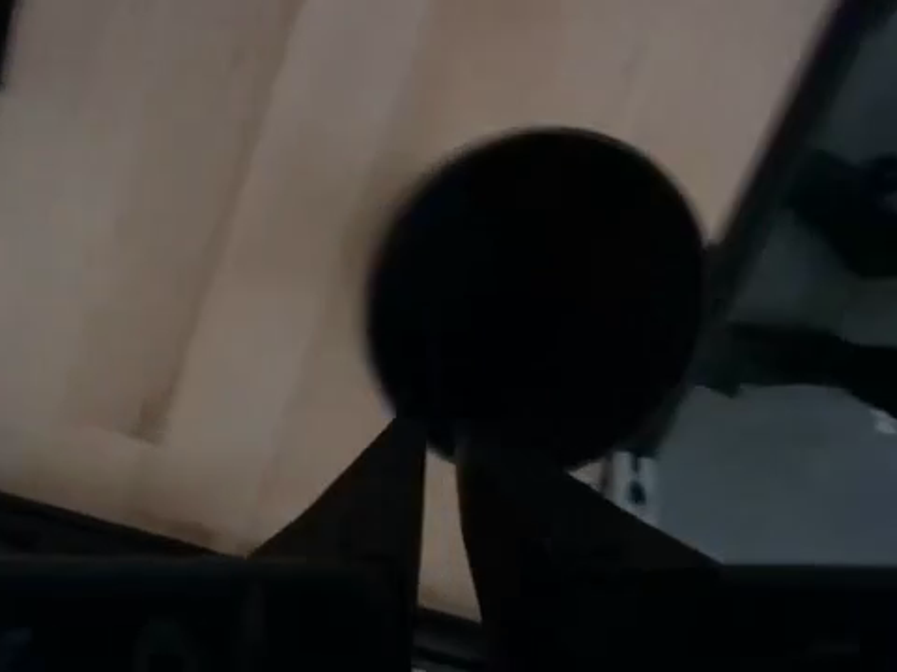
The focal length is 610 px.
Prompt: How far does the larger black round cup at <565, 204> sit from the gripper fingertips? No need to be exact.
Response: 2 inches

